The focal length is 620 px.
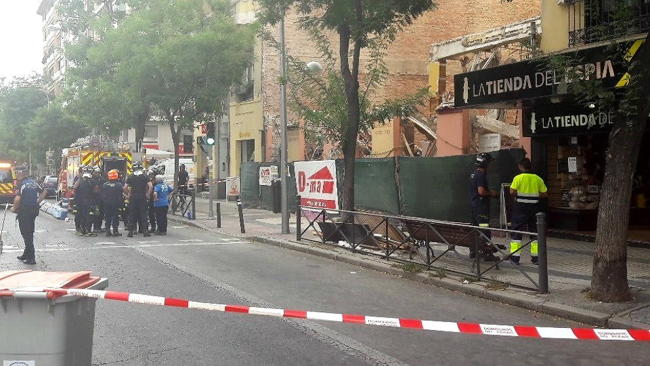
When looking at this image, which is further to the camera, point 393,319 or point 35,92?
point 35,92

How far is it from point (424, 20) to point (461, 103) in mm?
17298

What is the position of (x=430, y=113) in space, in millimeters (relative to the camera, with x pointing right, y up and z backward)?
(3858, 2520, -22422)

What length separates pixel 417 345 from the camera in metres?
6.07

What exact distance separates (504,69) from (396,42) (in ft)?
59.0

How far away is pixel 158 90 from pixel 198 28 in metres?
3.16

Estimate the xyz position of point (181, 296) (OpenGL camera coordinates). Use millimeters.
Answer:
(-1989, -1563, -8508)

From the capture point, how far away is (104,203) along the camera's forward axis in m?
16.7

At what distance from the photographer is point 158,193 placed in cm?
1702

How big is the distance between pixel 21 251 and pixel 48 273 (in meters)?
10.1

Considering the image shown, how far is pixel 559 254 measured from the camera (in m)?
11.9

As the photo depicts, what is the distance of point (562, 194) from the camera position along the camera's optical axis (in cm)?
1469

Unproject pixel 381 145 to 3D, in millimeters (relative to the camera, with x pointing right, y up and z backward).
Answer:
(2288, 1494, -24828)

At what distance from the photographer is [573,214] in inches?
559

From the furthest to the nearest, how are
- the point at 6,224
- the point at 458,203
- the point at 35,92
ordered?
the point at 35,92, the point at 6,224, the point at 458,203

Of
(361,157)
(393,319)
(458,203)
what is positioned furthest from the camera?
(361,157)

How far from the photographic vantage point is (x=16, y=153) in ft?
221

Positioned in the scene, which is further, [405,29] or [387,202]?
[405,29]

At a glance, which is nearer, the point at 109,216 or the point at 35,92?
the point at 109,216

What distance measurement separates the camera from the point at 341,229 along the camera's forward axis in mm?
13164

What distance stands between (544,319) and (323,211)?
682cm

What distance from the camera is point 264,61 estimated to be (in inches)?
1132

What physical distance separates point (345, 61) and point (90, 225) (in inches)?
331
